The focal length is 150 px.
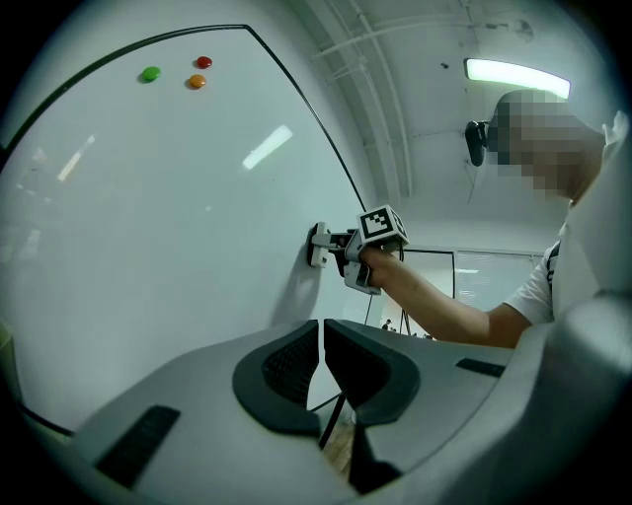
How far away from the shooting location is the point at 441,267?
183.9 cm

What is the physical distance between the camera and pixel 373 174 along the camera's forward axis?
2.258 metres

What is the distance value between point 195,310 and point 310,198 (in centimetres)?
33.6

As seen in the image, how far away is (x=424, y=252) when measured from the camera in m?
2.035

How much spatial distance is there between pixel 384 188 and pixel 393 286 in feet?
8.838

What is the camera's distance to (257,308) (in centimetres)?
25.2

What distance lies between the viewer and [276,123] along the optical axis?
10.47 inches

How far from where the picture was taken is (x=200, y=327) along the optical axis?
172 millimetres

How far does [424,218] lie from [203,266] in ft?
9.075

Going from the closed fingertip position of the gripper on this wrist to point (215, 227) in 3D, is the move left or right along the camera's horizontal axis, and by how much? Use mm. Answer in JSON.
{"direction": "left", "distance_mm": 158}

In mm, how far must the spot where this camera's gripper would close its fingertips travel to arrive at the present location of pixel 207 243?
193

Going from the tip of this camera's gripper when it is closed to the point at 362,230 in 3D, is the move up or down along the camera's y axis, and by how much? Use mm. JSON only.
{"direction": "up", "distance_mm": 90}

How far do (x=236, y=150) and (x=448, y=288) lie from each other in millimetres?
2619

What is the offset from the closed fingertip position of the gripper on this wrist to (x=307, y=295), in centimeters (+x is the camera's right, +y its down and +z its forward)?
(-3.2, 6.1, 25.7)

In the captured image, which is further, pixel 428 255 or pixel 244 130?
pixel 428 255

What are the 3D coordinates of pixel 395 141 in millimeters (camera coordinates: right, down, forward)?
(1093, -1525, 1668)

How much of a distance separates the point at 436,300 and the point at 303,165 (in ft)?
1.350

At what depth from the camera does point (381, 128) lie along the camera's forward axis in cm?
139.8

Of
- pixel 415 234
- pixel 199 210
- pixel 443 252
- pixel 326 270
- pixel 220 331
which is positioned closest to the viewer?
pixel 199 210

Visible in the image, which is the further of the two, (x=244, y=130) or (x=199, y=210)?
(x=244, y=130)

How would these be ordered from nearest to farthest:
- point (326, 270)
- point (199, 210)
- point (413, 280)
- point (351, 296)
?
point (199, 210)
point (413, 280)
point (326, 270)
point (351, 296)

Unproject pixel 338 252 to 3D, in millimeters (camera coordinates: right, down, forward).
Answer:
(48, 6, 336)

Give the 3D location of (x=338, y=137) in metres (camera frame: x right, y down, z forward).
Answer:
(0.203, -1.089, 1.228)

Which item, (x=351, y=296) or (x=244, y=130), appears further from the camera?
(x=351, y=296)

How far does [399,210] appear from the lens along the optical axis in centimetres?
236.0

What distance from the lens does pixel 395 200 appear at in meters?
2.371

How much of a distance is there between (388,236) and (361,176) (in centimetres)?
189.8
